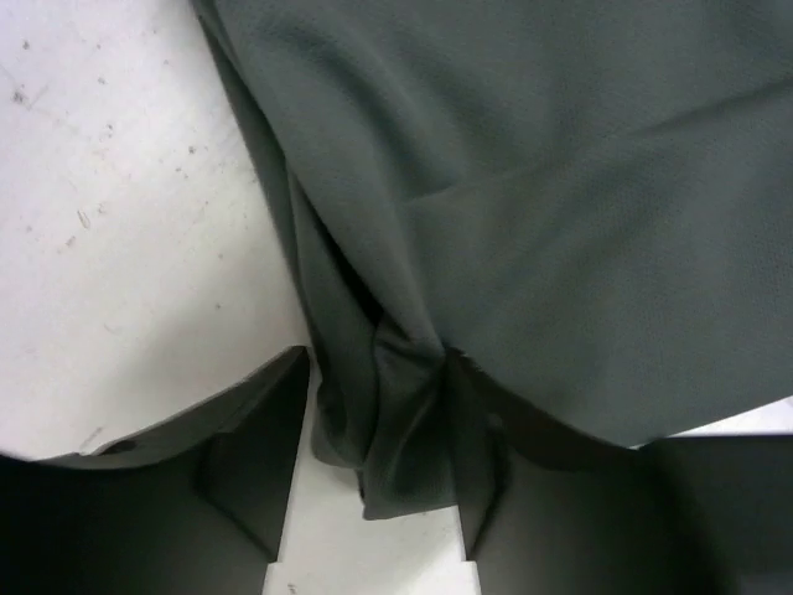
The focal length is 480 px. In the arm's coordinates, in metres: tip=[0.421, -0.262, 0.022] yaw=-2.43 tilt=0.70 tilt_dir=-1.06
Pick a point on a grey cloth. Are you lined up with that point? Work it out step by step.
Grey cloth: at (535, 186)
Where the gripper would land, going straight down: (371, 358)
Gap right in the picture ≈ 0.049 m
Gap up in the picture ≈ 0.051 m
Picture right, in the arm's axes = (cos(yaw), sin(yaw)) = (cos(-2.43), sin(-2.43)) = (-0.757, -0.653)
Picture up, in the arm's axes = (-sin(yaw), cos(yaw)) = (0.653, -0.757)
Move = gap right × picture right + gap up × picture up = 0.049 × (-0.757, -0.653) + 0.051 × (0.653, -0.757) = (-0.004, -0.071) m
Goal = tip + move = (0.421, -0.262) + (-0.004, -0.071) = (0.417, -0.333) m
Length of the move = √((-0.004)² + (-0.071)²) = 0.071 m
Lined up (within 0.02 m)? 0.071 ≥ 0.02, so no
